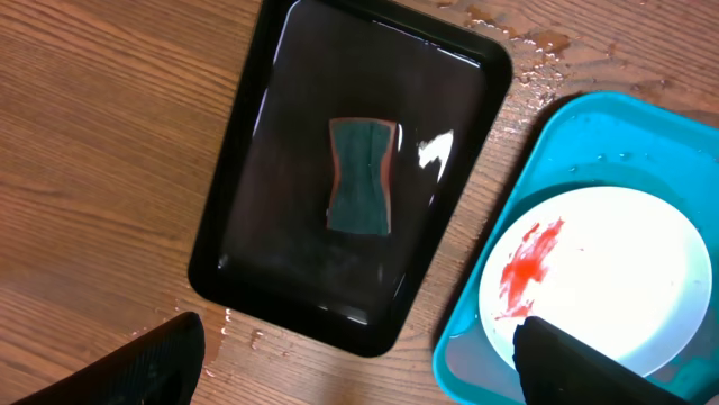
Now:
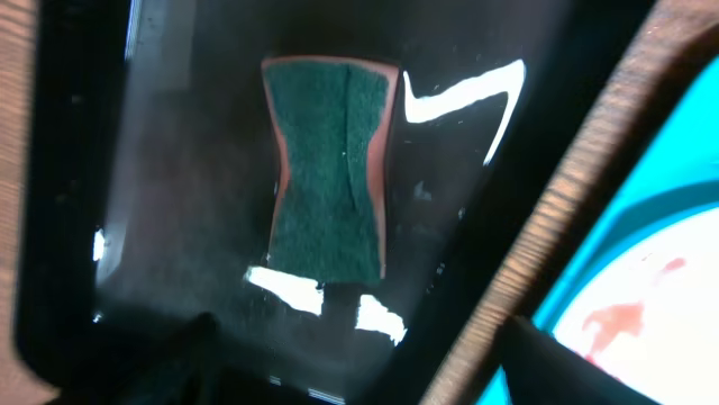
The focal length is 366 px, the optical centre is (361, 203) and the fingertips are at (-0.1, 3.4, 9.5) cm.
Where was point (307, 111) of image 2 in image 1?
[351, 144]
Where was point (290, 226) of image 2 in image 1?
[341, 203]
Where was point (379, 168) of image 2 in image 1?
[386, 173]
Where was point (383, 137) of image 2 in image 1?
[389, 156]
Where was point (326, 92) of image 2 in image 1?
[361, 135]
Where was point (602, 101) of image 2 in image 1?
[498, 150]
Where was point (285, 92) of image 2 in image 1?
[340, 135]
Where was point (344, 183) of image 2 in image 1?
[368, 180]
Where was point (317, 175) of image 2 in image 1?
[355, 176]
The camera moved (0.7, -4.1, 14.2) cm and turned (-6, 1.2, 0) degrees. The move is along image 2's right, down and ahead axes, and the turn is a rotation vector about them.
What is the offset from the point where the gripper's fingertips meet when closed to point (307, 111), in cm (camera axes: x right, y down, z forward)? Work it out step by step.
Match in image 1: (351, 144)
Lens distortion: small
With the camera's turn undone = (351, 144) rotated by (6, -1.2, 0) degrees = (343, 104)
Disparity in x = 343 - 307 = 36 px
Pixels from centre = 343 - 361 = -18 px
Depth = (focal length × move right - pixels from centre × move ahead) / disparity = (366 × 0.7 - (-18) × 14.2) / 36 = (256.2 - (-255.6)) / 36 = 511.8 / 36 = 14.2 cm
Right of the camera = (x - centre x) × depth / focal length = (307 - 361) × 14.2 / 366 = -2.1 cm
Down from the camera = (y - centre y) × depth / focal length = (111 - 203) × 14.2 / 366 = -3.6 cm
Offset = (right, down, depth) - fingertips = (-2.1, -3.6, 14.2) - (-0.1, 3.4, 9.5) = (-2.0, -7.0, 4.7) cm
Would closing now pinch that exact spot? no
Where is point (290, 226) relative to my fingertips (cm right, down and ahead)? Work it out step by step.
Match in image 1: (341, 203)
Lens distortion: small
With the camera's turn undone = (341, 203) rotated by (6, -1.2, 0) degrees = (333, 165)
Disparity in y = 165 - 226 = -61 px
Pixels from centre = 165 - 203 = -38 px
Depth = (focal length × move down - pixels from centre × move ahead) / disparity = (366 × (-4.1) - (-38) × 14.2) / (-61) = (-1500.6 - (-539.6)) / (-61) = -961 / (-61) = 15.8 cm
Right of the camera = (x - centre x) × depth / focal length = (290 - 361) × 15.8 / 366 = -3.1 cm
Down from the camera = (y - centre y) × depth / focal length = (226 - 203) × 15.8 / 366 = 1.0 cm
Offset = (right, down, depth) - fingertips = (-3.1, 1.0, 15.8) - (-0.1, 3.4, 9.5) = (-3.0, -2.4, 6.3) cm
Would closing now pinch that exact spot? no
